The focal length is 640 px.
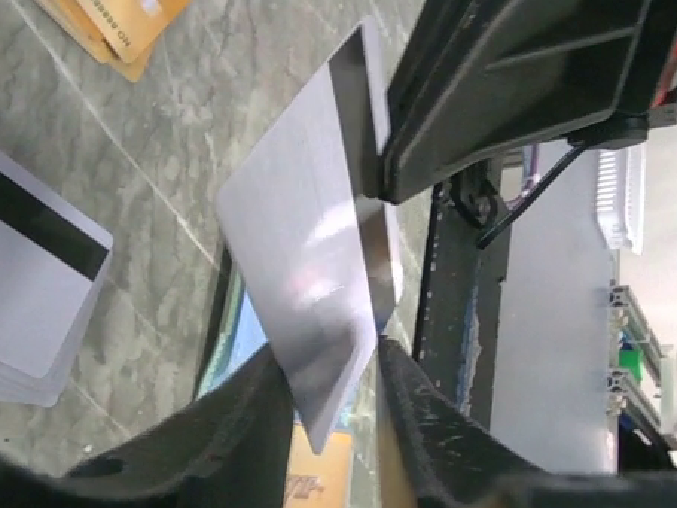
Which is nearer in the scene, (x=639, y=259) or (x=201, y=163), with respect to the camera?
(x=201, y=163)

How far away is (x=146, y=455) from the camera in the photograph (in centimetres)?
7.9

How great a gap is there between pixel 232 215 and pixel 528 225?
54.7 cm

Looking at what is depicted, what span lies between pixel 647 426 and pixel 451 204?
71.0cm

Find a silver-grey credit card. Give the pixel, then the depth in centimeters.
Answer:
(305, 249), 12.4 centimeters

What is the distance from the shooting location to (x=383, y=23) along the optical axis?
410 mm

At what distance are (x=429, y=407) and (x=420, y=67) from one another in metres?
0.077

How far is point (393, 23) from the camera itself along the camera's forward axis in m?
0.423

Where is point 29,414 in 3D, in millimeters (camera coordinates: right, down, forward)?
(-97, 51, 202)

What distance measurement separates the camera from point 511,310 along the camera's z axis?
0.548m

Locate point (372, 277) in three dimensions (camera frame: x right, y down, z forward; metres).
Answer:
(0.008, 0.006, 0.151)

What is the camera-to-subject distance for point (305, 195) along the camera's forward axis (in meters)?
0.119

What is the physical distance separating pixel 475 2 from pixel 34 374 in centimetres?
16.4

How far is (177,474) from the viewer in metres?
0.072

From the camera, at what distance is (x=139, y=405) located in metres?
0.236

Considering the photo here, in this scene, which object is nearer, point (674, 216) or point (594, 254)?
point (594, 254)

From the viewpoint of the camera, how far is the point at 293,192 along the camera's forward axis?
11.6cm
